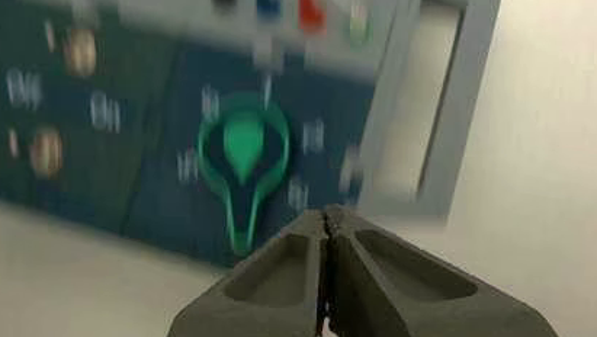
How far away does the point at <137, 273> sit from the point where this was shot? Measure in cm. 39
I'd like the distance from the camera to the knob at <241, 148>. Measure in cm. 28
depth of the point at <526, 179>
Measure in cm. 37
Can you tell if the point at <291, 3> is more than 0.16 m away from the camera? Yes.
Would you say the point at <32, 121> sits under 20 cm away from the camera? No.
